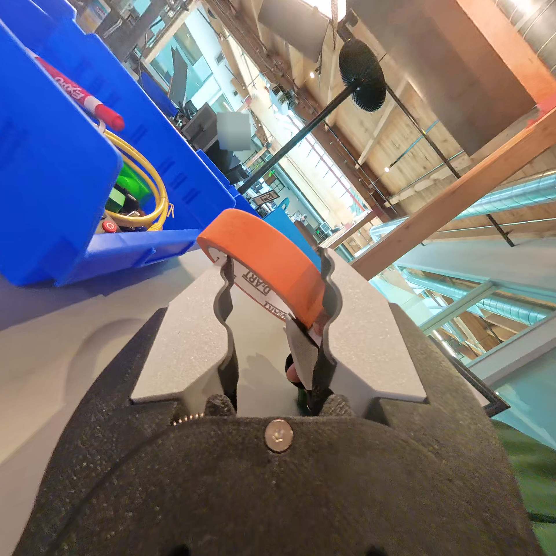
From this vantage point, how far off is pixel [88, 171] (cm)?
Maybe 10.3 centimeters.
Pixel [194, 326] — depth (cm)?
Roughly 8.2 centimeters from the viewpoint.
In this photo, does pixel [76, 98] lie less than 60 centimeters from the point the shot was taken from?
yes
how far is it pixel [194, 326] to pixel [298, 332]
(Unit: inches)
I'd say 3.1 inches.
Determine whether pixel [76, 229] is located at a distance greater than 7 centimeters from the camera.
yes
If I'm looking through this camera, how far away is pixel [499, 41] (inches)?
Maybe 62.7 inches.
